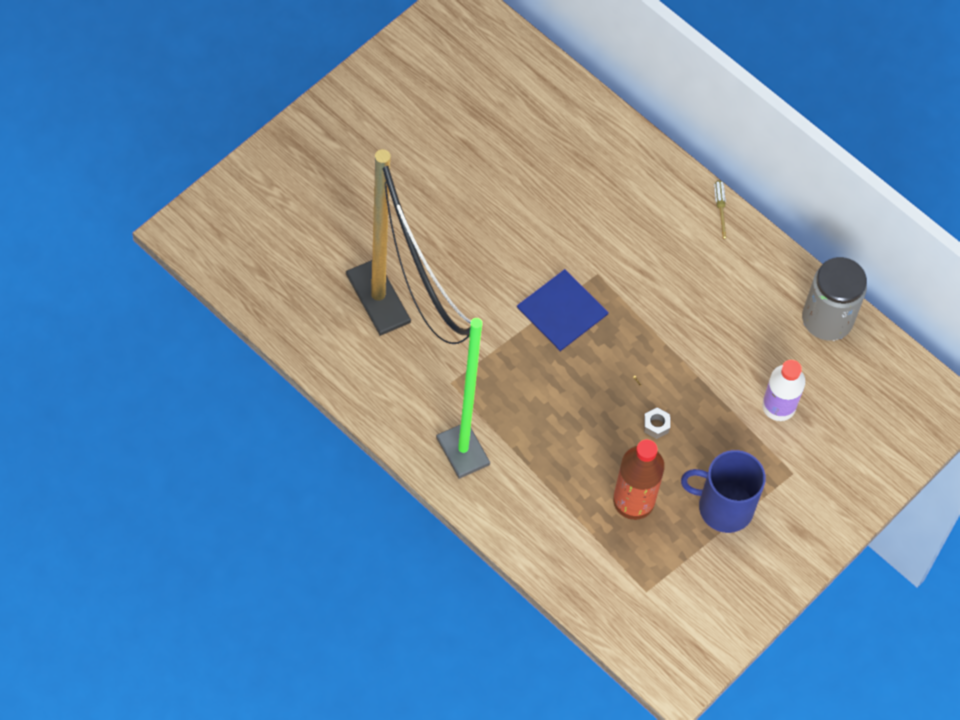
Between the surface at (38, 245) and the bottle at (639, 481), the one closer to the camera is the bottle at (639, 481).
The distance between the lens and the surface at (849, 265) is 13.1 ft.
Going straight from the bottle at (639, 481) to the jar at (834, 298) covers 1.5 ft.
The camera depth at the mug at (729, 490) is 12.9 ft.
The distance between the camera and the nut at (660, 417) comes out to 13.1 ft.
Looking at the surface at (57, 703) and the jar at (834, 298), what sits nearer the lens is the jar at (834, 298).
